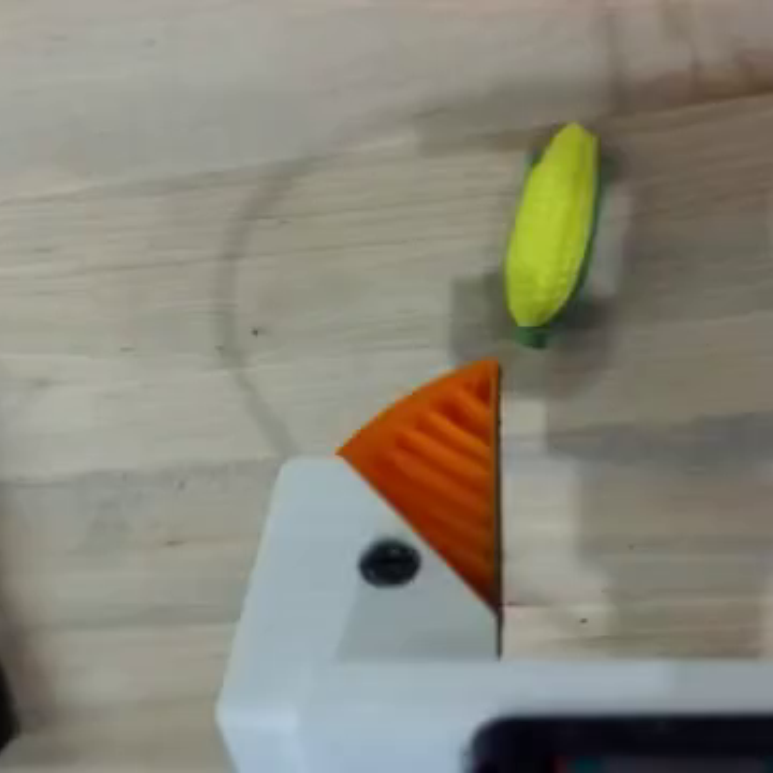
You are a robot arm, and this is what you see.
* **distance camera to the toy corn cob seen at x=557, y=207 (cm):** 30
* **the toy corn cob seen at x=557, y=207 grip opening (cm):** 3
